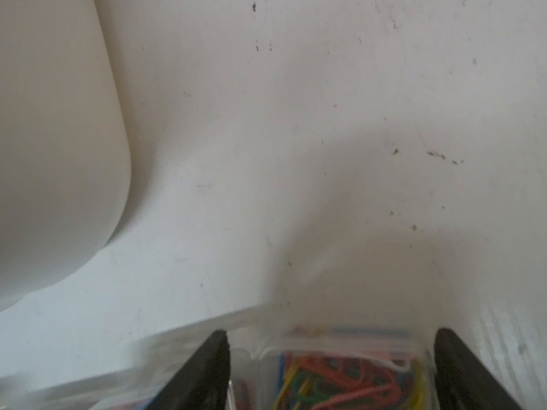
Seen from the camera, the surface at (215,7) lies at a depth of 13.3 cm.
The surface at (329,20) appears at a camera distance of 11.5 cm.
Looking at the surface at (107,58) and the surface at (335,195), what sits nearer the lens is the surface at (335,195).
Seen from the camera, of the surface at (103,293) and the surface at (87,98) the further one is the surface at (103,293).
